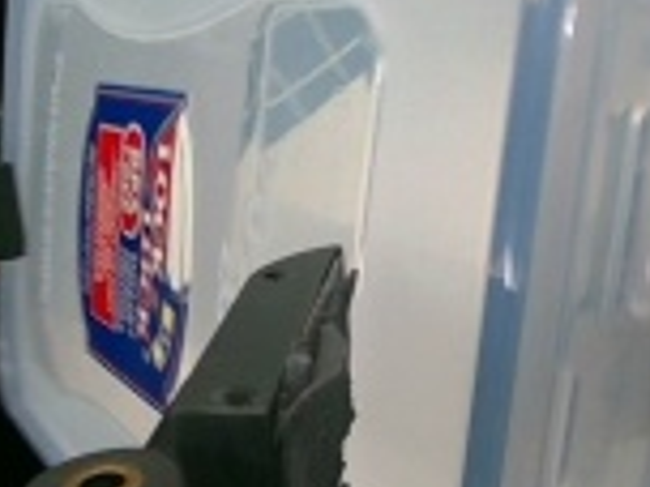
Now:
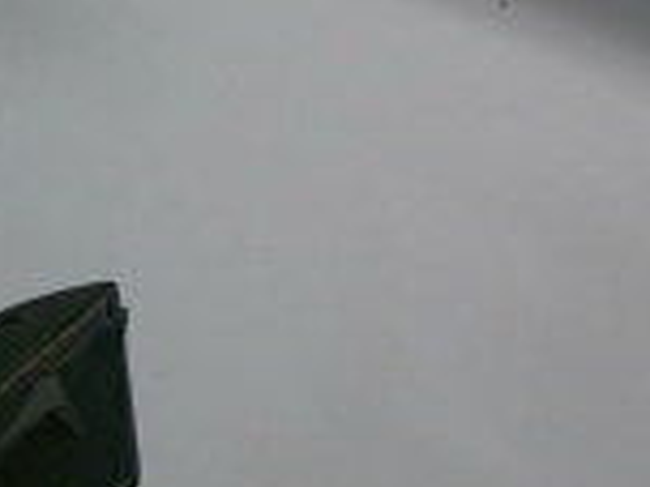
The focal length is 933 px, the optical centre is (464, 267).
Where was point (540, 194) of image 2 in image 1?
out of view
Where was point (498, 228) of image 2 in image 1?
out of view
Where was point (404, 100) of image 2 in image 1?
out of view
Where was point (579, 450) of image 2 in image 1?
out of view
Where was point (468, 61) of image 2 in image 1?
out of view
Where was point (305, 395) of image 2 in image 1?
out of view
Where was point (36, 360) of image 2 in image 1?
on the gripper
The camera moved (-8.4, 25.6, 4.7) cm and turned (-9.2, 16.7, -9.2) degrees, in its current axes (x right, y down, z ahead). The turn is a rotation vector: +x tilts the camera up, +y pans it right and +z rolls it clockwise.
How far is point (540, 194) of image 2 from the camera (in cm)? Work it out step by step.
Match in image 1: out of view, so can't triangulate
Estimated depth ≈ 22.1 cm
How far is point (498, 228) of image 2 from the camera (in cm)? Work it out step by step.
Match in image 1: out of view, so can't triangulate
Estimated depth ≈ 21.5 cm
